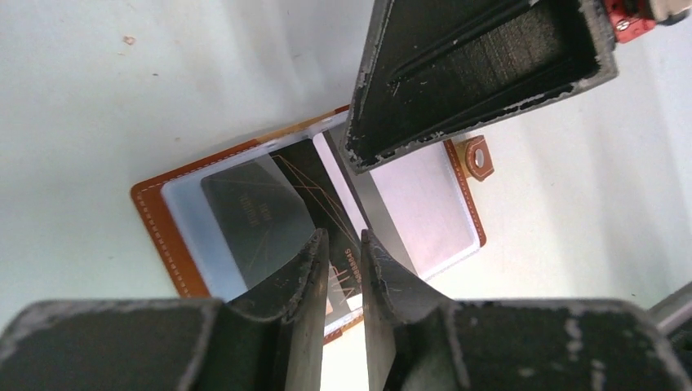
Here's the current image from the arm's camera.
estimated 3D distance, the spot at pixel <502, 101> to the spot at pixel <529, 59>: 1.2 centimeters
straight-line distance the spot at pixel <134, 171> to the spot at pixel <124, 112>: 2.6 centimeters
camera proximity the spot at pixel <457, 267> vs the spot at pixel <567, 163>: the spot at pixel <457, 267>
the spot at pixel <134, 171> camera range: 15.1 centimeters
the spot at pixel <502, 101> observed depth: 9.7 centimeters
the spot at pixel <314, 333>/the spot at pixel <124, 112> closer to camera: the spot at pixel <314, 333>
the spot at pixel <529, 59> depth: 9.3 centimeters
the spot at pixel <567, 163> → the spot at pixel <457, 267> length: 11.1 centimeters
